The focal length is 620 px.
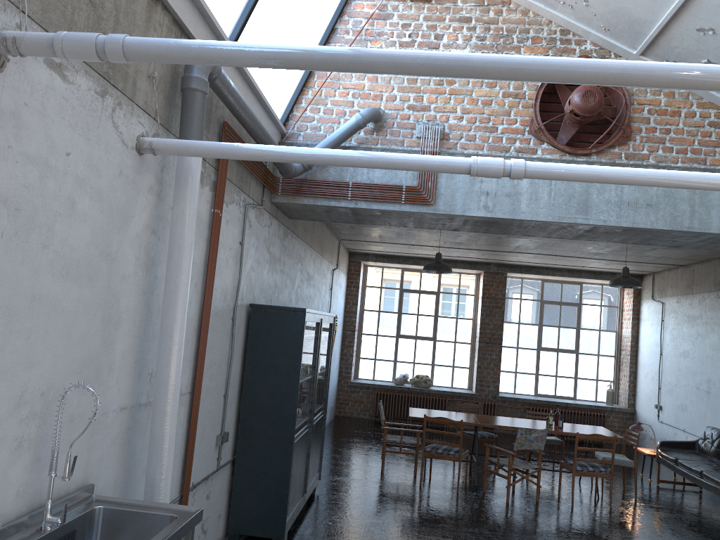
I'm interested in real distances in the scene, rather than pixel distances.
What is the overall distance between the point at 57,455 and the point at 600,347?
14.3 m

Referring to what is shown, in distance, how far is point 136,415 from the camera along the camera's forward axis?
383 cm

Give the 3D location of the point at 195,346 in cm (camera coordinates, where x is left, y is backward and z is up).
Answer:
(126, -478, -59)

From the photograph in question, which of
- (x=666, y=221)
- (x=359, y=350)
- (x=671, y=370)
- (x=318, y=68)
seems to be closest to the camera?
(x=318, y=68)

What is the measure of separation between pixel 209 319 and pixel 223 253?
587 mm

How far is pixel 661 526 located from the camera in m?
7.83

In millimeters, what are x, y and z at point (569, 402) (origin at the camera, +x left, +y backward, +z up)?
(-4803, -14318, -3043)

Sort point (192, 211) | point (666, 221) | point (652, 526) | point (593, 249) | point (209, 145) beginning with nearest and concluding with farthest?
point (209, 145) < point (192, 211) < point (666, 221) < point (652, 526) < point (593, 249)

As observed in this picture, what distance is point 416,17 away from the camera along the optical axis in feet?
22.7

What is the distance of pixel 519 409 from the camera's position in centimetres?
1441

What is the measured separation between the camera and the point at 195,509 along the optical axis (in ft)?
10.5

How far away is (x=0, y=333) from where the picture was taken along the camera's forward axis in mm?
2504

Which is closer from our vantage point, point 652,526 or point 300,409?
point 300,409

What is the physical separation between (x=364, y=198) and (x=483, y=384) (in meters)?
9.03

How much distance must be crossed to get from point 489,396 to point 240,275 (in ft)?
33.1

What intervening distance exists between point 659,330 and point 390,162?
11.6 m

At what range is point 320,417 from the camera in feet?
25.9

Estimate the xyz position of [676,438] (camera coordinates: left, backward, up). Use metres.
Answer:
(-6.04, -11.88, -3.21)

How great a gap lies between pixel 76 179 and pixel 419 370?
1313cm

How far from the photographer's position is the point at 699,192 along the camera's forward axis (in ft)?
21.0

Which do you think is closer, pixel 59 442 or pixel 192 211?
pixel 59 442

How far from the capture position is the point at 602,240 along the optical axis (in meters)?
7.41

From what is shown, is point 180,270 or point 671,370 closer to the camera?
point 180,270
